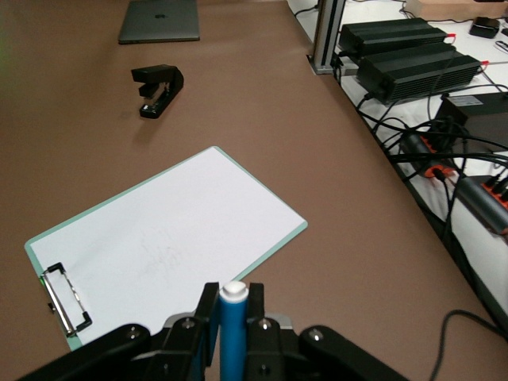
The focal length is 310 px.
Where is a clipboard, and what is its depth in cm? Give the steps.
Pixel: (138, 255)
Edges: (58, 304), (273, 193)
Span in the image = √((273 - 58)² + (304 - 193)²) = 242 px
Real span ≈ 30.3 cm
Depth = focal length × real span / span in the image = 310 × 30.3 / 242 = 38.8 cm
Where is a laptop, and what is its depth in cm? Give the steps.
Pixel: (152, 20)
Edges: (123, 22), (197, 18)
Span in the image = √((197 - 123)² + (22 - 18)²) = 74 px
Real span ≈ 21.4 cm
Depth = focal length × real span / span in the image = 310 × 21.4 / 74 = 89.6 cm
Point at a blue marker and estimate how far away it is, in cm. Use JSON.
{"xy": [233, 294], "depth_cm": 14.0}
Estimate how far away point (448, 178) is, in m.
0.502
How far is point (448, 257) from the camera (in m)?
0.401
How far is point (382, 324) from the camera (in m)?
0.342
